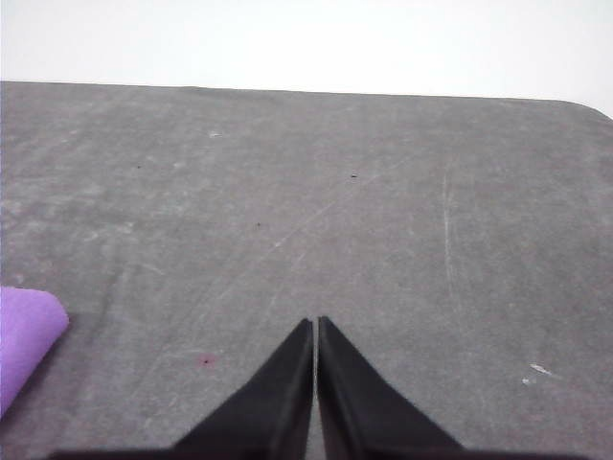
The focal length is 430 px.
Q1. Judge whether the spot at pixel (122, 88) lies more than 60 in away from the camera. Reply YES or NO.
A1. NO.

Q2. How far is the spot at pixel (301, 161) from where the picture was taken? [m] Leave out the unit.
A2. 0.477

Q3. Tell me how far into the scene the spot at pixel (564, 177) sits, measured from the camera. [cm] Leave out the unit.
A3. 45.8

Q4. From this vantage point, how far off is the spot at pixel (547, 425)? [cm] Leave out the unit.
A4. 22.2

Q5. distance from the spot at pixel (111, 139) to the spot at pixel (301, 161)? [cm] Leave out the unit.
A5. 22.9

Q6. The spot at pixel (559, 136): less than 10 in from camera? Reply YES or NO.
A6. NO.

